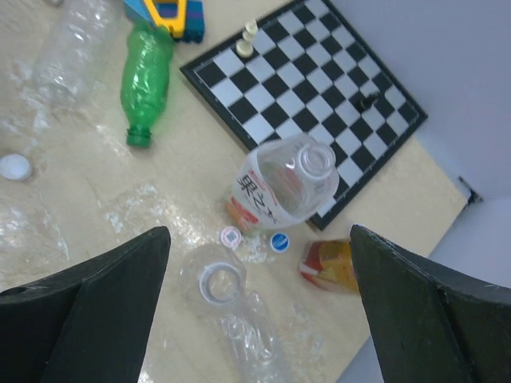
Say the small white cap at (x=14, y=167) is blown rightward. Does it drift toward the edge or the middle of the image?
The middle.
A pointer held at the labelled juice bottle at (x=144, y=89) should indicate the blue cap at (x=279, y=242). Which way in the image does it aim horizontally, right or left?
Right.
If the labelled juice bottle at (x=144, y=89) is nudged a bit to the left in the camera view, does the horizontal gap between it and the blue cap at (x=279, y=242) shrink?
No.
To set a sponge in the same half of the image as the small white cap at (x=14, y=167), should the robot put it in the right or left half?
Left.
Reading the image line by line, starting at the top like a page of text, which of the labelled juice bottle at (x=144, y=89) or the small white cap at (x=14, y=167) comes earlier?
The labelled juice bottle.
